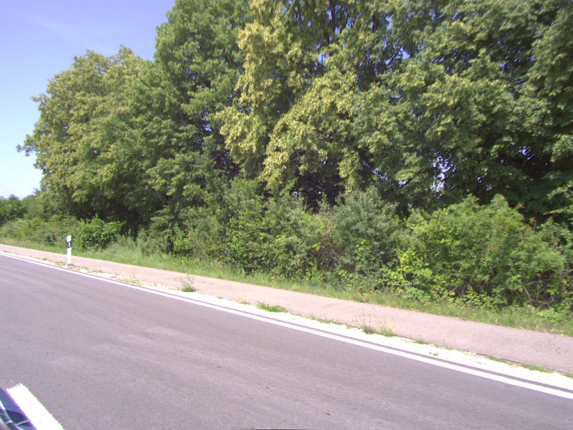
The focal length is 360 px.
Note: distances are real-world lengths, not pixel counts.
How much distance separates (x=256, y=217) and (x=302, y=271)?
102 inches

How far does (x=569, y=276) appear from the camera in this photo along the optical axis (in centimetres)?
745

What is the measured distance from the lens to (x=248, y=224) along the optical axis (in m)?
12.1

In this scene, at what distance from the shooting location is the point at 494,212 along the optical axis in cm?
776

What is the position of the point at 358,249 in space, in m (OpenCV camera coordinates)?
(2.02, 0.93, 10.09)

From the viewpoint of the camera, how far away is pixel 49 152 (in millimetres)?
26317

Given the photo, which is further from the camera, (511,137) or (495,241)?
(511,137)

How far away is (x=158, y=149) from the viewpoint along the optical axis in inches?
794

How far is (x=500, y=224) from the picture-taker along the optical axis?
24.7 feet

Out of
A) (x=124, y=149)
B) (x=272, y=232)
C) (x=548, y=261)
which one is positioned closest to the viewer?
(x=548, y=261)

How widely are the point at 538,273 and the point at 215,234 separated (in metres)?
10.4

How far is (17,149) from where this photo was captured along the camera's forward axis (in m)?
31.6

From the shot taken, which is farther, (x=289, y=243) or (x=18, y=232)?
(x=18, y=232)

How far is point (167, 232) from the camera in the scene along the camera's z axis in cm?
1783

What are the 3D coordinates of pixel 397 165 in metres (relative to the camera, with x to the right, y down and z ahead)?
(3.32, -1.46, 10.82)

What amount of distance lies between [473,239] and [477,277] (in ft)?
2.74

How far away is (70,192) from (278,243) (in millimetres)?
23161

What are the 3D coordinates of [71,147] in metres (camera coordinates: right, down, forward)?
(-16.31, -4.97, 26.68)

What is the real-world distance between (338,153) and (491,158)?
5.00m

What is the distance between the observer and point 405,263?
29.8 ft

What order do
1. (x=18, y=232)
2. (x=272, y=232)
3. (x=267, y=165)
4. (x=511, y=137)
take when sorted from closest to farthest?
1. (x=511, y=137)
2. (x=272, y=232)
3. (x=267, y=165)
4. (x=18, y=232)

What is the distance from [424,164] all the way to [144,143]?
13.1m

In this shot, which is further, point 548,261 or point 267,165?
point 267,165
